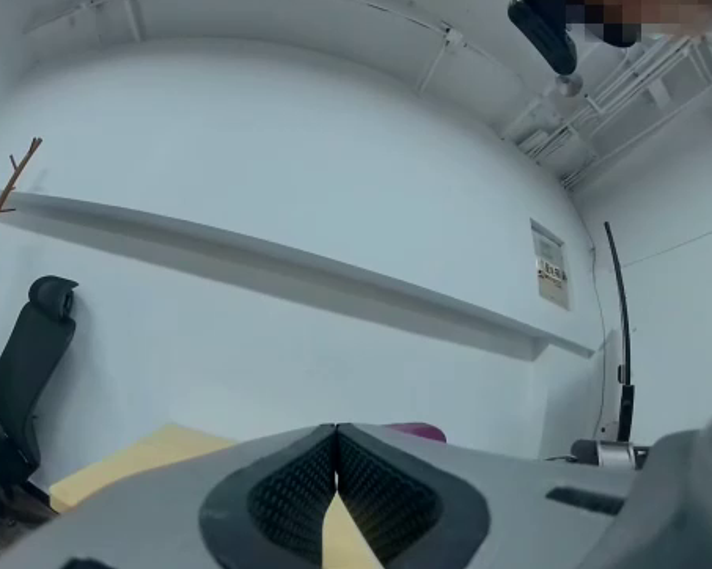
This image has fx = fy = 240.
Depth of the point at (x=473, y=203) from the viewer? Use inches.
50.9 inches
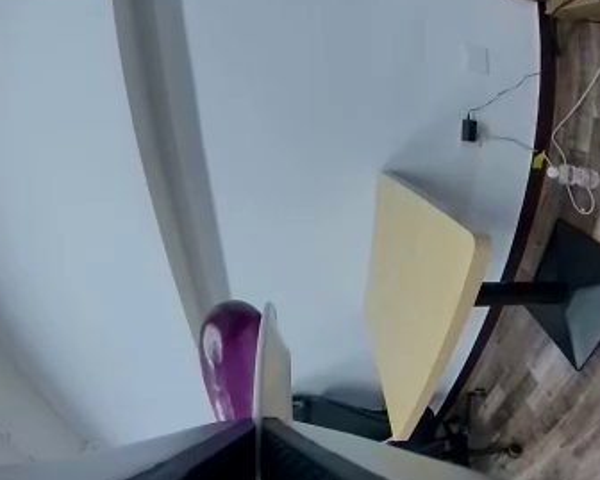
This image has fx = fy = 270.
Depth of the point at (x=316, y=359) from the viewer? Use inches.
52.4 inches
